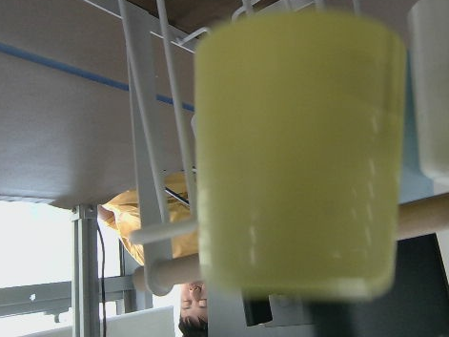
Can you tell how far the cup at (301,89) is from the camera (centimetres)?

Roughly 11.7 cm.

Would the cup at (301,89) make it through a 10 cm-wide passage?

Yes.

